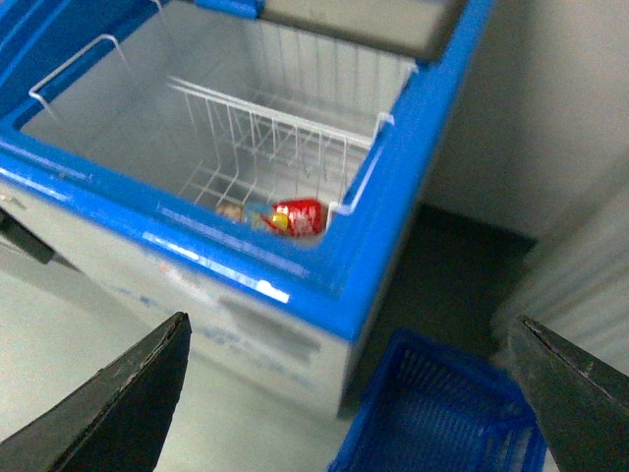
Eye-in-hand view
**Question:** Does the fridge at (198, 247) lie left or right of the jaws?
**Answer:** left

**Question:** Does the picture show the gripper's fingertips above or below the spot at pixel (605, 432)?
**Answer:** above

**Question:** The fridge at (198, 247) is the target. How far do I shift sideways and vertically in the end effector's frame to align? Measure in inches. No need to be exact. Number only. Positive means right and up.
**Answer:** (-4, -4)

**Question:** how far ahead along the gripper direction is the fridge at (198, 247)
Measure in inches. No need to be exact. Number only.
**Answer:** 8

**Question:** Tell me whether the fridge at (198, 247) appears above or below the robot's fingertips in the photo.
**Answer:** above

